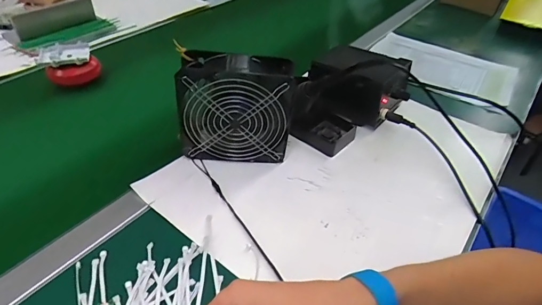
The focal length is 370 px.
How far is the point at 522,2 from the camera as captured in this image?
83.9cm

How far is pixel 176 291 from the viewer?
1.259 feet

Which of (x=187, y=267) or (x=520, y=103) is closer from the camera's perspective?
(x=187, y=267)

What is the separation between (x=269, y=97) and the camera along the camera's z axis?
0.460 meters

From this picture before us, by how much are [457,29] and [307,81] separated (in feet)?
1.618

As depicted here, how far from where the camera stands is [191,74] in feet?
1.471

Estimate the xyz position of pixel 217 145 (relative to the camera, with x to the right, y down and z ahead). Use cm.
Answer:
(-7.5, -1.0, 51.7)

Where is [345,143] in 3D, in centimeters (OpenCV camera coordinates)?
(11.7, -1.5, 57.2)

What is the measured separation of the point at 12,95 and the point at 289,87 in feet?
1.719

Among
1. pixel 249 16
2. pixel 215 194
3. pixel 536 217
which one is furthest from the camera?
pixel 249 16

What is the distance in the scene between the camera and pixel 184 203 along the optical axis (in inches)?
18.76

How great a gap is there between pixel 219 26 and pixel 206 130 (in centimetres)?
68.2

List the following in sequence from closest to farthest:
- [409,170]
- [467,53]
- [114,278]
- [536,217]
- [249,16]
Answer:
[114,278], [409,170], [536,217], [467,53], [249,16]

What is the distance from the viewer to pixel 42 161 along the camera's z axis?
27.05 inches

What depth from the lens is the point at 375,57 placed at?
65.6 cm

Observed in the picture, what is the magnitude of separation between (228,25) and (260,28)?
0.471 feet

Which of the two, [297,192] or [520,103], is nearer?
[297,192]

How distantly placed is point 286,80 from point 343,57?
0.301 metres

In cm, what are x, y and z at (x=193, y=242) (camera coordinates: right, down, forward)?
(-9.3, 10.8, 43.7)

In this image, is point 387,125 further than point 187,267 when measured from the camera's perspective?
Yes

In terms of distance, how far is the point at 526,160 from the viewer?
128.7 cm

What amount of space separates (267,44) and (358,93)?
0.777m

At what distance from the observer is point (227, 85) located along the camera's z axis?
0.454 metres
